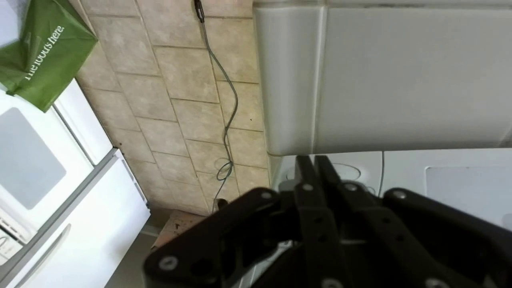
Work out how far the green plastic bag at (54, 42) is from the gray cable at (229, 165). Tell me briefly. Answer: Estimated: 113.9 centimeters.
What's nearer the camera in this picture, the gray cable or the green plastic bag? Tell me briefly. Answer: Closer: the green plastic bag
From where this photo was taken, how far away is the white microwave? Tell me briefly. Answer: 165.0 centimeters from the camera.
